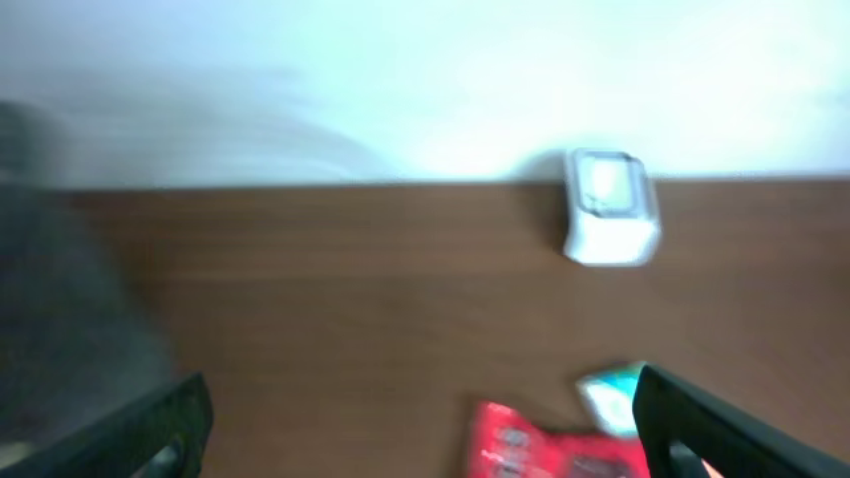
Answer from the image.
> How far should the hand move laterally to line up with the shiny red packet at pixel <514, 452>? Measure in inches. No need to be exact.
3 inches to the right
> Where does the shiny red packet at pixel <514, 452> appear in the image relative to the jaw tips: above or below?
below
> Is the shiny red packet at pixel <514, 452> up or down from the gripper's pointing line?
down
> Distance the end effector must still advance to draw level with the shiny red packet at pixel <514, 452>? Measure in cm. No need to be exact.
19 centimeters
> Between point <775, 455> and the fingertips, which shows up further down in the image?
point <775, 455>
